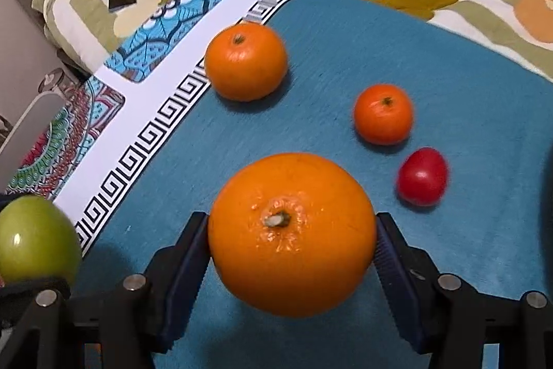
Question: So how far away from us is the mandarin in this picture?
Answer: 178 millimetres.

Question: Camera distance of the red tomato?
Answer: 160 millimetres.

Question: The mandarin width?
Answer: 37 millimetres.

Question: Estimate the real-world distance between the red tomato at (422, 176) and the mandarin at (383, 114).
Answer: 42 millimetres.

